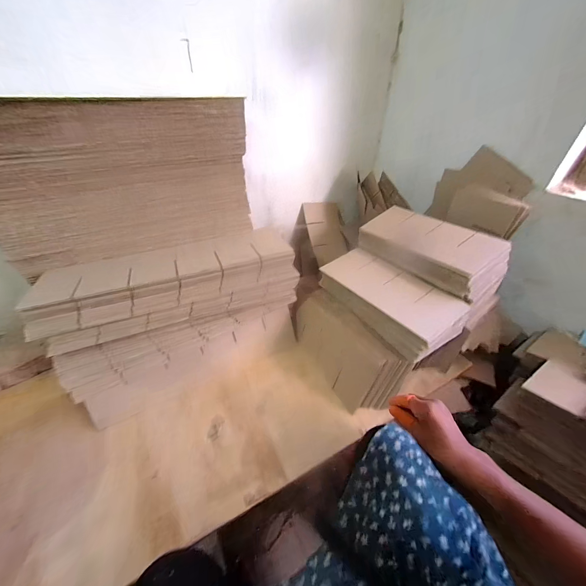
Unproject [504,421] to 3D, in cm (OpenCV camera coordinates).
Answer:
(48.3, 29.3, 57.2)

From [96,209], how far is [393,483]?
2.743 feet

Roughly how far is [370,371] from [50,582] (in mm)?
688

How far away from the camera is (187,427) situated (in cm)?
62.9

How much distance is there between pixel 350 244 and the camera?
1.108 meters

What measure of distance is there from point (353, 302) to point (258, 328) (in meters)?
0.302

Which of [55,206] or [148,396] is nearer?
[55,206]

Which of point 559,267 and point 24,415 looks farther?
point 559,267

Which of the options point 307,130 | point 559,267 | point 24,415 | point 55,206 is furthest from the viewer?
point 307,130

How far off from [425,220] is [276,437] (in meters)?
0.742

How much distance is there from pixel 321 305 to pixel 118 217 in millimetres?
581

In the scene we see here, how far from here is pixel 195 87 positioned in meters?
0.674

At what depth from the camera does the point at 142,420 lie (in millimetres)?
614

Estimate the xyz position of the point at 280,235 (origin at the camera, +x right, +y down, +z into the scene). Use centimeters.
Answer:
(-5.1, -24.2, 105.4)

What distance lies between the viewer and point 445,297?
0.625 meters

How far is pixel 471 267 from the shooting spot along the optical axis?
61.4 centimetres

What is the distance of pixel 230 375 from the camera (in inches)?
28.65

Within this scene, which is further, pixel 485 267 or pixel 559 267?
pixel 559 267

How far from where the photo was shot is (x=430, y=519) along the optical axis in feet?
1.262

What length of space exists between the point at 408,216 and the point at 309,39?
599mm

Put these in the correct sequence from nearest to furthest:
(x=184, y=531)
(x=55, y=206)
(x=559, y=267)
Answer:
(x=184, y=531), (x=55, y=206), (x=559, y=267)

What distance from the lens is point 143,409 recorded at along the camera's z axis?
63.0cm

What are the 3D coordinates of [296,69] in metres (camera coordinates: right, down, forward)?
(0.010, -0.690, 0.771)
